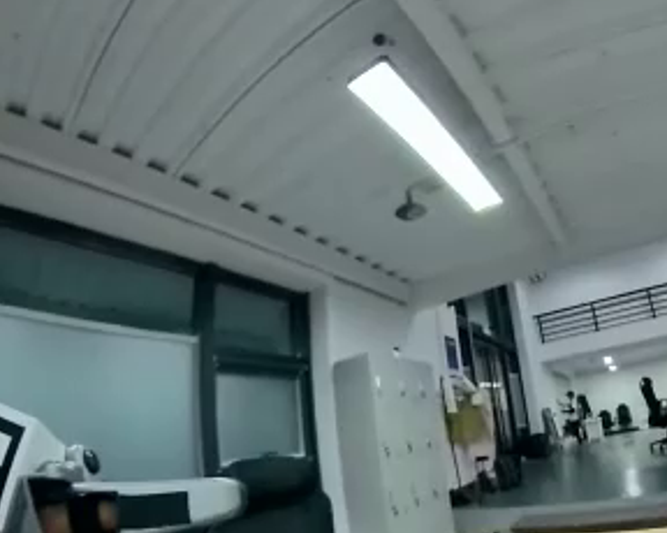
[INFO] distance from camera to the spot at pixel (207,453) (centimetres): 229.7
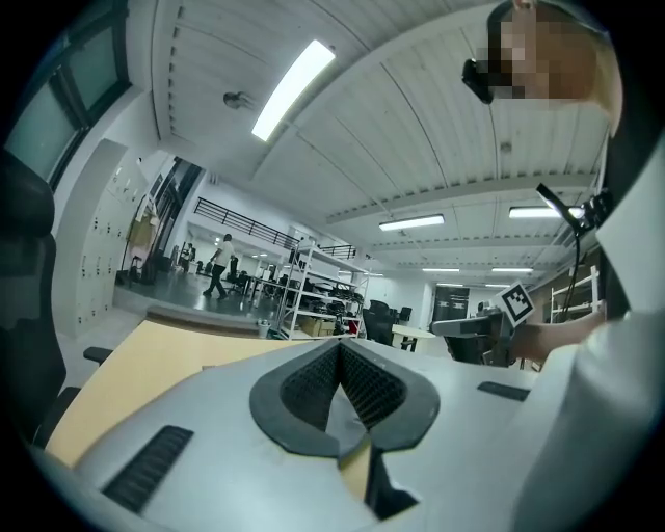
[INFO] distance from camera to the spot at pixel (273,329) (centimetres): 268.8
